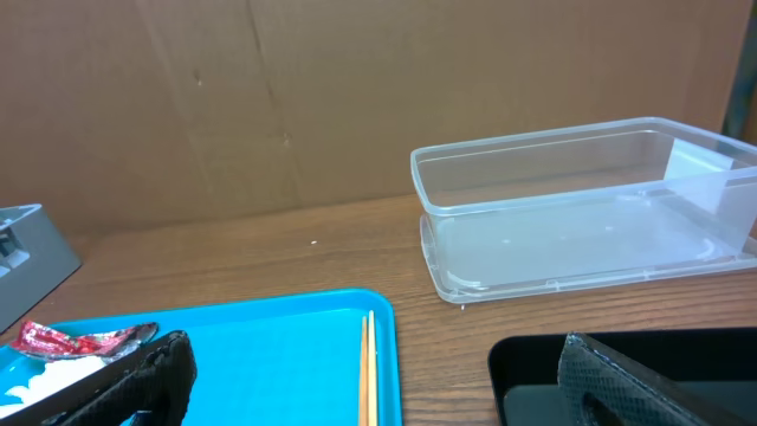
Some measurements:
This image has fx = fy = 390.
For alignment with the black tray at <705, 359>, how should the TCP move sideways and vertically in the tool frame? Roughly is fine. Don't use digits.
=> Twenty-two centimetres to the right, then thirteen centimetres down
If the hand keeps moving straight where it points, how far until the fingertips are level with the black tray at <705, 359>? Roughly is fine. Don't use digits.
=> Twelve centimetres
